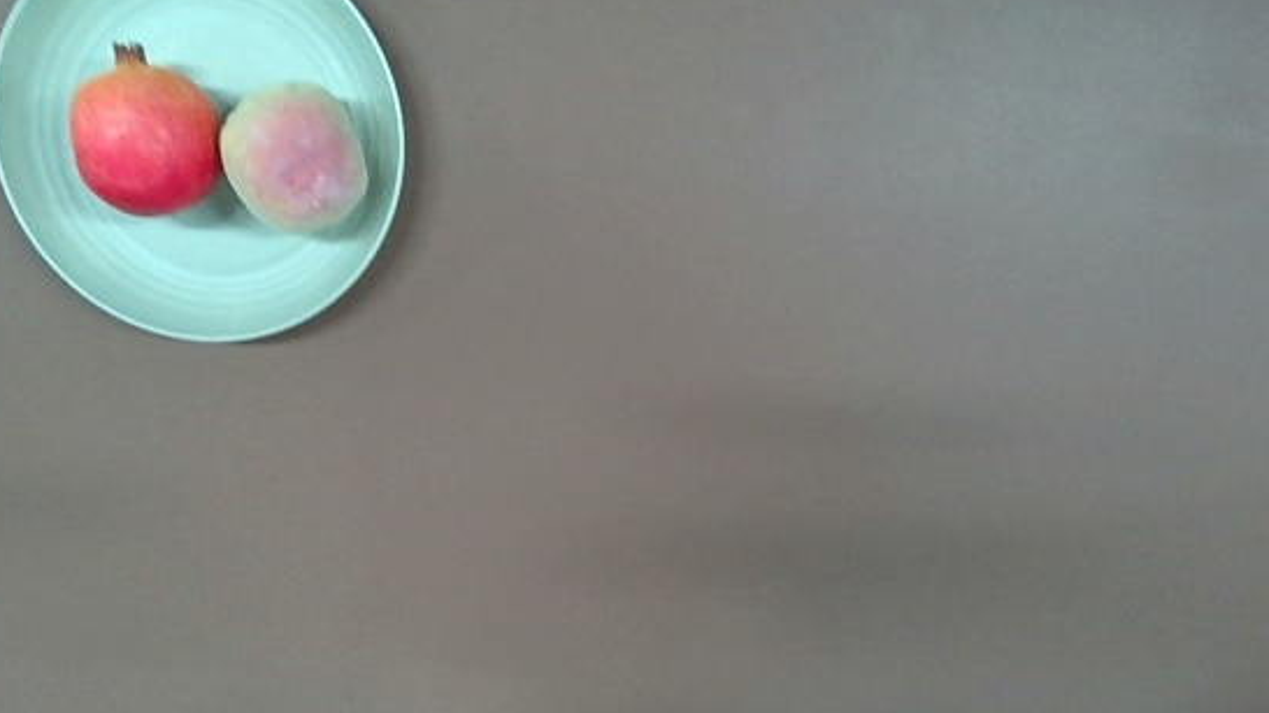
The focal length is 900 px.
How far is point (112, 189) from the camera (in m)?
0.472
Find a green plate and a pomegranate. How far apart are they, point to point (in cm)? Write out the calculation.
Green plate: pixel (203, 279), depth ≈ 53.5 cm
Pomegranate: pixel (147, 135), depth ≈ 46.1 cm
Difference across the image ≈ 6.3 cm
Depth difference = 53.5 - 46.1 = 7.4 cm
Total distance = √(difference across the image² + depth difference²) = √(6.3² + 7.4²) = 9.7 cm
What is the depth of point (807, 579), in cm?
60.9
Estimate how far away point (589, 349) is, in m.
0.562
